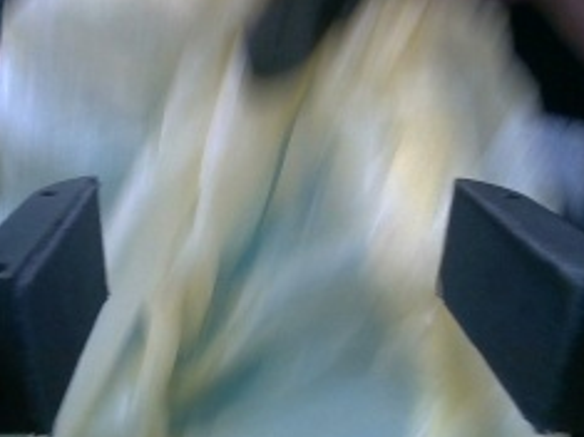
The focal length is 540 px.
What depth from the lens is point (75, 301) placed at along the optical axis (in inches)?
3.69

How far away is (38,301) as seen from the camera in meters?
0.08

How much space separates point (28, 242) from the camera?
8.2 centimetres

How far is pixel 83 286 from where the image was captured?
0.321ft

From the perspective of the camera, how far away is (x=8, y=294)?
0.234 ft

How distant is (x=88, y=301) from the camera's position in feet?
0.33

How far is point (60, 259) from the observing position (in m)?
0.09

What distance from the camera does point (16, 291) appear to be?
0.07m

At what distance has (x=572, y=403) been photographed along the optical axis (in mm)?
81
